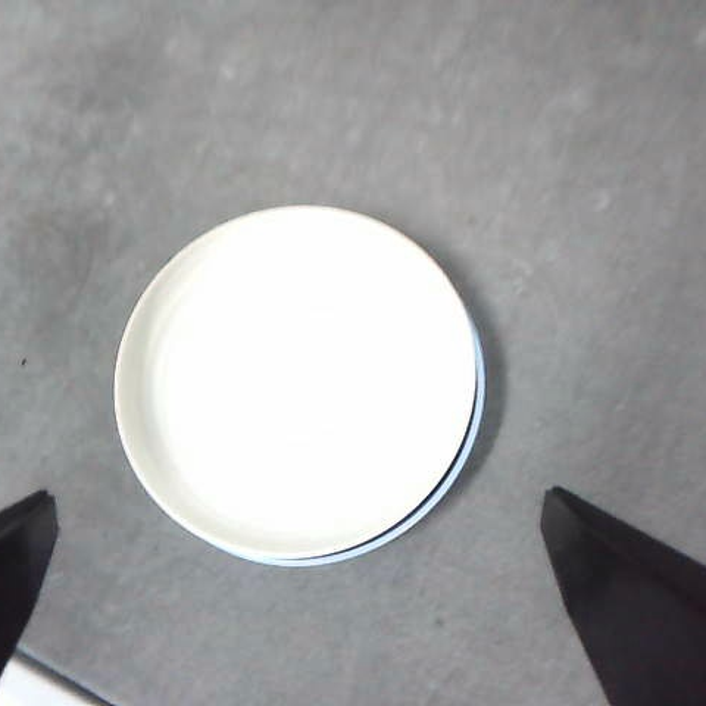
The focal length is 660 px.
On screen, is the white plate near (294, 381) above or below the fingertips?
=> above
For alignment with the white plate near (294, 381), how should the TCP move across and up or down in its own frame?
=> left by 0.1 in / down by 3.5 in
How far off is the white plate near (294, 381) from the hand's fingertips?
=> 10.9 in
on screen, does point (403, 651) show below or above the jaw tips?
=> below
